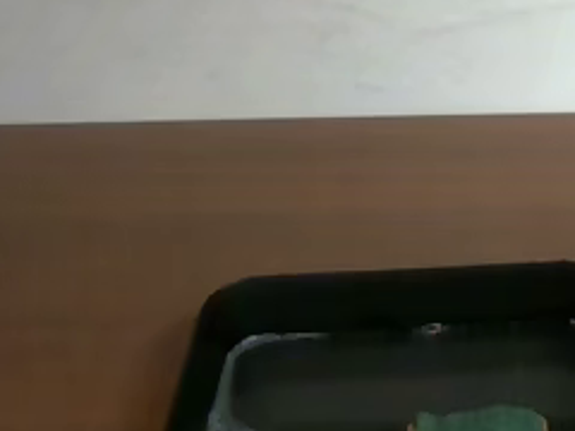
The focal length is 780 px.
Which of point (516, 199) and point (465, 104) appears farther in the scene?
point (465, 104)

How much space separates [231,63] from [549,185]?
27.1cm

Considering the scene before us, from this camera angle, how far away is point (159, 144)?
0.620 meters

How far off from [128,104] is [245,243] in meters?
0.233

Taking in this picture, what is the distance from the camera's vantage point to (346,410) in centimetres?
33.6

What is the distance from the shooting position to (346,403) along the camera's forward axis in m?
0.340

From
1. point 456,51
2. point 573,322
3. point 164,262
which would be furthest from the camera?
point 456,51

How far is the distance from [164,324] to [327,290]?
0.098 m

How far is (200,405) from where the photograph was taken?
331 mm

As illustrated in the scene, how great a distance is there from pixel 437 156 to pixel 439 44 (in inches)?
3.91

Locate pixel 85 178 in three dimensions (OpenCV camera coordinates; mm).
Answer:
(-136, -26, 582)

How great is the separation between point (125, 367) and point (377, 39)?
1.072 ft

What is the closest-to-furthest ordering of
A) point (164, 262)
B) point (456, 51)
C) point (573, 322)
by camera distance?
point (573, 322) < point (164, 262) < point (456, 51)

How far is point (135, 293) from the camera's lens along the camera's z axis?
447 mm

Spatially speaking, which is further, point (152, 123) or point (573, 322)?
point (152, 123)

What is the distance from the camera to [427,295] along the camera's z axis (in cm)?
36.6

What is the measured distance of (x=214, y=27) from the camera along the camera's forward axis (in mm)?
618

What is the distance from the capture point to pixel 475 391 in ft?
1.098

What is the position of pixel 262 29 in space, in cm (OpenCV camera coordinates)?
(-1.6, -14.2, 61.2)

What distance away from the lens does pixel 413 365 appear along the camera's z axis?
0.353m

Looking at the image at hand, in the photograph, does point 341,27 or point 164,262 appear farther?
point 341,27

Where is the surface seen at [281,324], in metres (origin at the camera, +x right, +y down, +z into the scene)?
(-0.001, 0.051, 0.376)

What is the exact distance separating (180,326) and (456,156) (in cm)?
24.0
